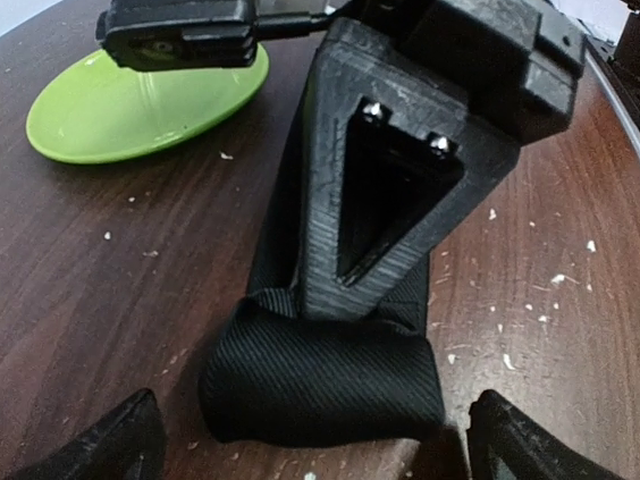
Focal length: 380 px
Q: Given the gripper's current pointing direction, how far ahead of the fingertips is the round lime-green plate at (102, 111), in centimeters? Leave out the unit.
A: 14.9
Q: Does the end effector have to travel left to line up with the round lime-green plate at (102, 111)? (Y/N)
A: Y
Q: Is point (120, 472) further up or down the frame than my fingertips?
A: down
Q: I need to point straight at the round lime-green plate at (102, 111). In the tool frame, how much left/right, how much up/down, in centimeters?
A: 13.2 left and 6.3 up
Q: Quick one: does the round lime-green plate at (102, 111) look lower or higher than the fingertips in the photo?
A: higher
